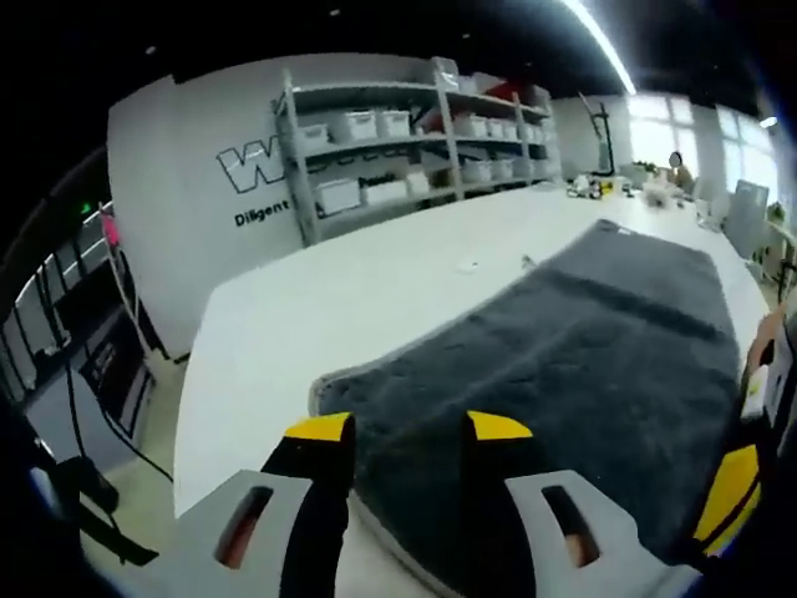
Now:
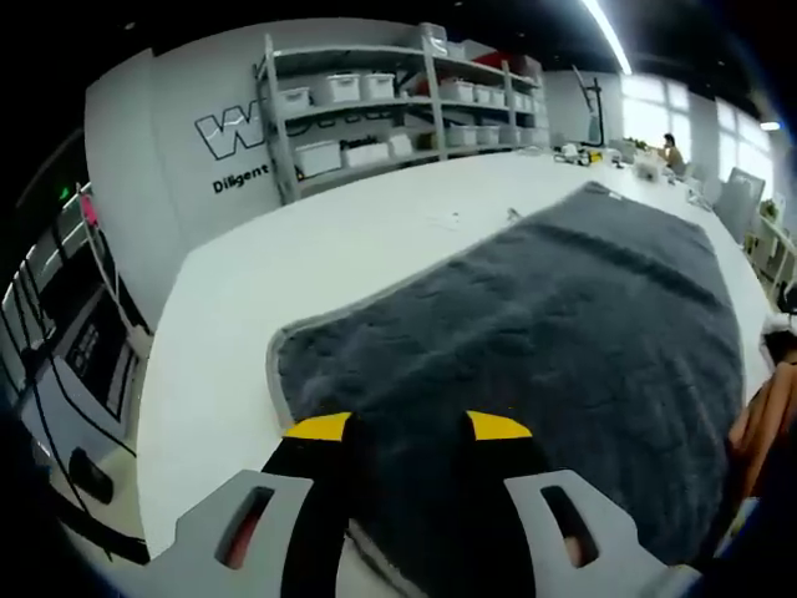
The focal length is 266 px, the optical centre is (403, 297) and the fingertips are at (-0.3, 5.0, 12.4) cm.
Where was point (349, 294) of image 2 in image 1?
[378, 346]
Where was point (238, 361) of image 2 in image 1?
[275, 404]
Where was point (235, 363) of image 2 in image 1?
[272, 405]
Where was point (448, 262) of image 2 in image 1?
[469, 315]
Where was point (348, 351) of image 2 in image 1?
[379, 398]
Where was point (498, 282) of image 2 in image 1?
[515, 333]
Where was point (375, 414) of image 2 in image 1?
[401, 450]
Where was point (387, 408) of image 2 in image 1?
[411, 444]
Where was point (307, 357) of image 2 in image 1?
[343, 402]
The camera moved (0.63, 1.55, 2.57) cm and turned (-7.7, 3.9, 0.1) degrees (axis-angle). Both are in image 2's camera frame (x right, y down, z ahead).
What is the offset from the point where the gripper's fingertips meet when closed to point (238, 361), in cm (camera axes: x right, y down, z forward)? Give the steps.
Match in image 1: (275, 404)
Lens distortion: too large to triangulate
Depth by eye ≈ 19.6 cm
Right of the camera ≈ -14.5 cm
Down from the camera ≈ 5.6 cm
Offset = (right, down, depth) − fingertips = (-14.5, 5.6, 19.6) − (-0.3, 5.0, 12.4) = (-14.2, 0.6, 7.2) cm
Is that point where the fingertips would close? no
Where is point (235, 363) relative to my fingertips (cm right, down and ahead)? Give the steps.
Match in image 1: (272, 405)
Lens distortion: too large to triangulate
Depth by eye ≈ 19.5 cm
Right of the camera ≈ -14.7 cm
Down from the camera ≈ 5.8 cm
Offset = (right, down, depth) − fingertips = (-14.7, 5.8, 19.5) − (-0.3, 5.0, 12.4) = (-14.4, 0.8, 7.1) cm
Is that point where the fingertips would close? no
